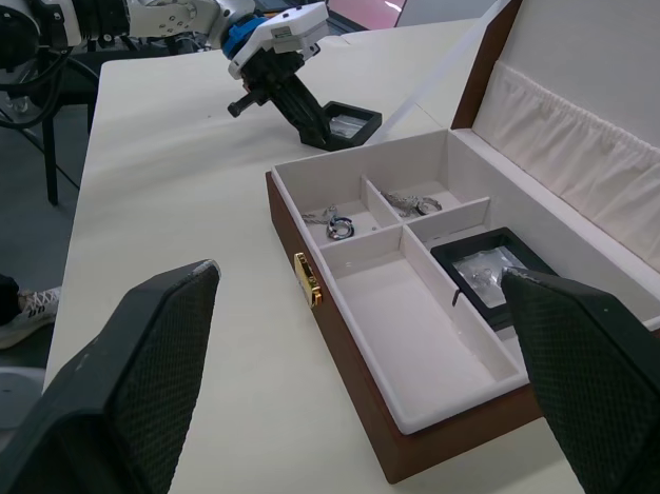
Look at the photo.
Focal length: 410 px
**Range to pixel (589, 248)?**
Depth: 25.2 cm.

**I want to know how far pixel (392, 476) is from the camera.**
About 20.2 cm from the camera.

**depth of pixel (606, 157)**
Estimated at 25.9 cm.

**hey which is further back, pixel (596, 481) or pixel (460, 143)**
I'd go with pixel (460, 143).

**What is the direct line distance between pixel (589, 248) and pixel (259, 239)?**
They're about 23.7 cm apart.

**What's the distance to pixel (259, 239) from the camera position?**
Maybe 34.3 cm.

